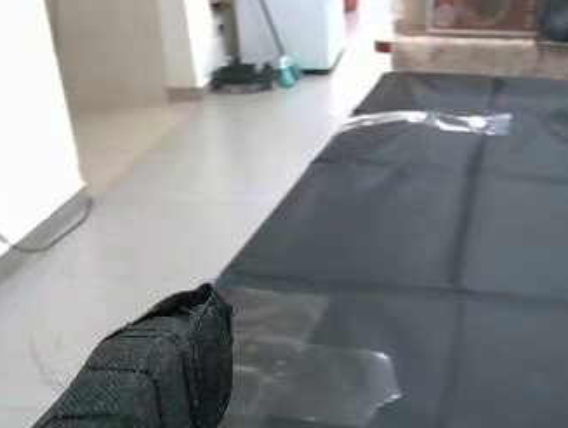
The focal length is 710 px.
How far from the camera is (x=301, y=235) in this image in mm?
472

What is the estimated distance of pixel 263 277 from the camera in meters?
0.421

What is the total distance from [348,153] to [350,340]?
0.942 ft

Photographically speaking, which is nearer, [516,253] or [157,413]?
[157,413]

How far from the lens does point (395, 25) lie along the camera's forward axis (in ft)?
4.013

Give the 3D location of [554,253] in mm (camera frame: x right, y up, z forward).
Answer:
(171, -24, 430)

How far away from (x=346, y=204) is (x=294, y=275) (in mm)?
111

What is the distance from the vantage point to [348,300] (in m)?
0.390

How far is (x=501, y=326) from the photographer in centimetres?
35.7

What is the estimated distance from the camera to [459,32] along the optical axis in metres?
1.184

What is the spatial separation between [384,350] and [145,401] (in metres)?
0.280

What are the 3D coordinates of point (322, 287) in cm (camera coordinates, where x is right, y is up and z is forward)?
(2.2, -4.2, 40.6)

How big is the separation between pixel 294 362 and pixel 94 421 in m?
0.273

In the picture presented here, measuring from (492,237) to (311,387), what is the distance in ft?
0.635

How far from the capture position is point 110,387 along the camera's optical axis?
0.077 meters

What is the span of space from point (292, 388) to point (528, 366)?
0.370 ft

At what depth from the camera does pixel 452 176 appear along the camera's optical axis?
1.831 feet

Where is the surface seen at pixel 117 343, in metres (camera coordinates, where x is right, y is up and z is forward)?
(-0.020, -0.015, 0.087)

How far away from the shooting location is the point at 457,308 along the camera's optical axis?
1.234 ft
